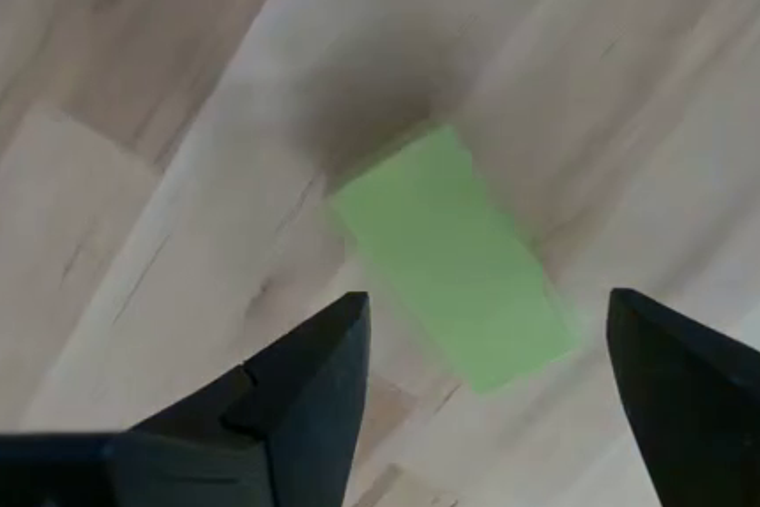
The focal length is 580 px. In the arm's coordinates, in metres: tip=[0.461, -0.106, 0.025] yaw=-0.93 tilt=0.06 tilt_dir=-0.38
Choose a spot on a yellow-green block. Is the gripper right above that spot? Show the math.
Yellow-green block: pixel (451, 260)
Going straight down, the gripper lands at: (485, 275)
Error right in the picture ≈ -0.007 m
Error up in the picture ≈ 0.004 m
Picture right, in the arm's axes = (cos(yaw), sin(yaw)) = (cos(-0.93), sin(-0.93)) = (0.598, -0.802)
Picture up, in the arm's axes = (-sin(yaw), cos(yaw)) = (0.802, 0.598)
Move = error right × picture right + error up × picture up = -0.007 × (0.598, -0.802) + 0.004 × (0.802, 0.598) = (-0.001, 0.008) m
New position = tip + move = (0.461, -0.106) + (-0.001, 0.008) = (0.460, -0.098) m
Distance to move = √((-0.001)² + 0.008²) = 0.008 m
Lined up (within 0.02 m)? 0.008 < 0.02, so yes
